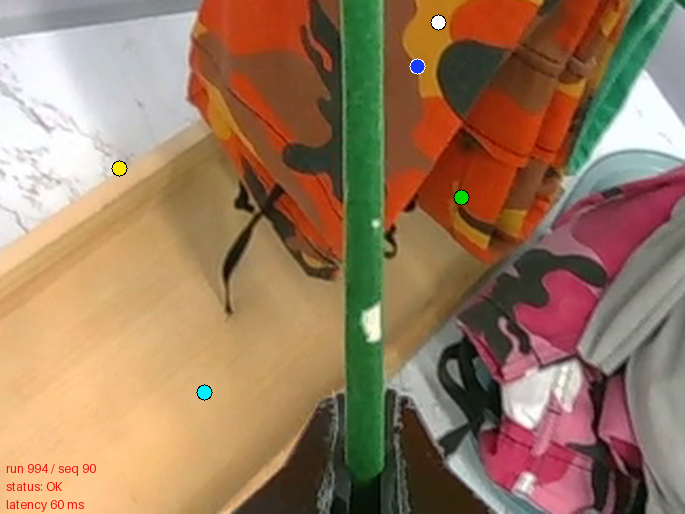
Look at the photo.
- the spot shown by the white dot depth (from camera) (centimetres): 37
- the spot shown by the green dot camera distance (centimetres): 47
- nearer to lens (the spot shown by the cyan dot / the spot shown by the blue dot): spot shown by the blue dot
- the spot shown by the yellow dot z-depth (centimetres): 66
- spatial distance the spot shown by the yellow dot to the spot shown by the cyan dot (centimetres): 20
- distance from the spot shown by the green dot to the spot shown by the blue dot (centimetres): 10
